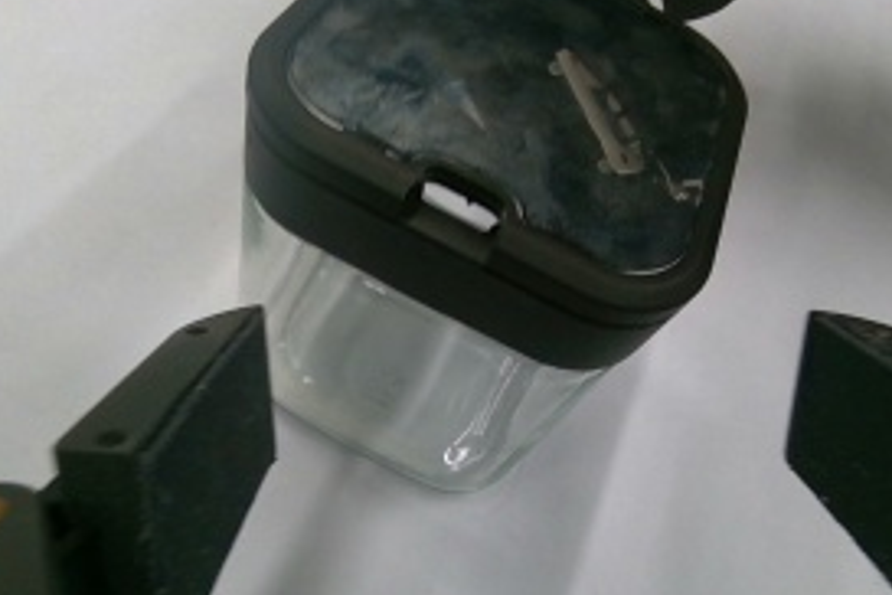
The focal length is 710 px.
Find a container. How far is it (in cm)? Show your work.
Pixel: (498, 119)
Edge pixels: (248, 93), (671, 315)
Apparent size = sqrt((671 - 248)**2 + (315 - 93)**2) = 478 px
Actual size ~ 6.8 cm
Distance from the camera = focal length * actual size / apparent size = 710 * 6.8 / 478 = 10.1 cm
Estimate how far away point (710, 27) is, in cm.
30.8
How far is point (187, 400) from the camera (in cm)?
7.6
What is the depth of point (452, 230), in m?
0.098
